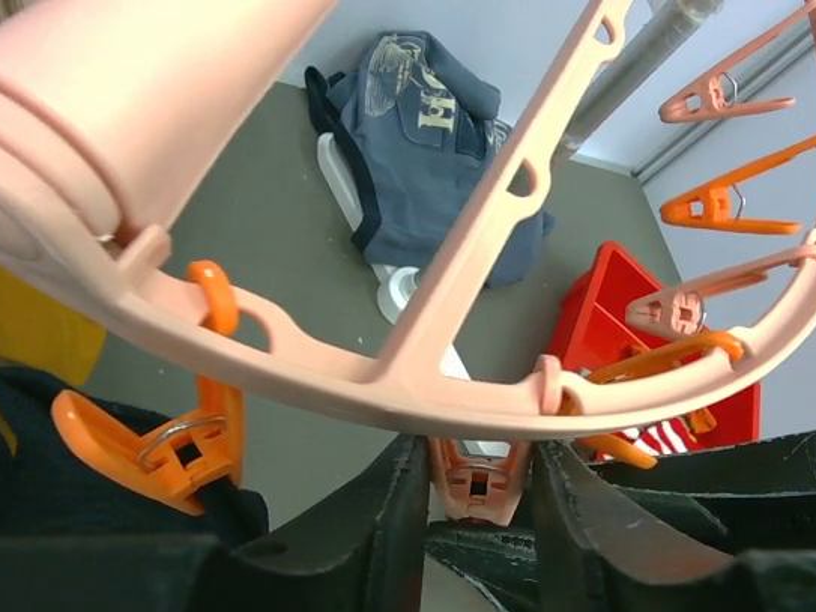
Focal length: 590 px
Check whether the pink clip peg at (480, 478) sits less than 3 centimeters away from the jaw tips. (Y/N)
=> Y
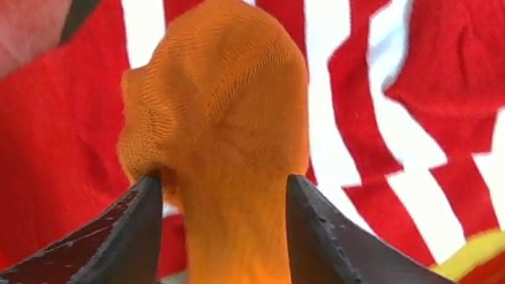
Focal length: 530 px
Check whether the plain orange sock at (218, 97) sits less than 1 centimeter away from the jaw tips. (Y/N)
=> N
